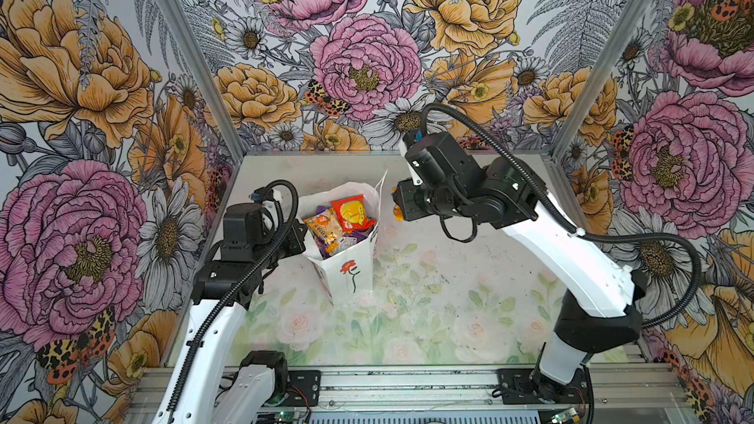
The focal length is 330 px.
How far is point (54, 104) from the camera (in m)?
0.561
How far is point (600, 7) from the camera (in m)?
0.886
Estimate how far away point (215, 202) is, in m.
1.101
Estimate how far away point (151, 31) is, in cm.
79.0
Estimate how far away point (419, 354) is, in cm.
80.4
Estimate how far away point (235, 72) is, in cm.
100.6
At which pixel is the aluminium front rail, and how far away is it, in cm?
(308, 398), 73.3 cm
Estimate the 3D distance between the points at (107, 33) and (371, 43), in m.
0.599
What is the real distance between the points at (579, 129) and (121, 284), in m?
1.372
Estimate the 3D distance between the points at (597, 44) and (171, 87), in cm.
119.1
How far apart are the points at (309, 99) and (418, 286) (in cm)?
67.4
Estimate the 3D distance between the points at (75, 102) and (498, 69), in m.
1.021
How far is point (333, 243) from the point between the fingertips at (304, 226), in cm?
7.7
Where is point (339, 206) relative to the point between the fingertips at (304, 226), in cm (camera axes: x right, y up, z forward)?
7.3, 4.2, 3.5
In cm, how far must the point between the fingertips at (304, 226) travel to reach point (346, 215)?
9.9
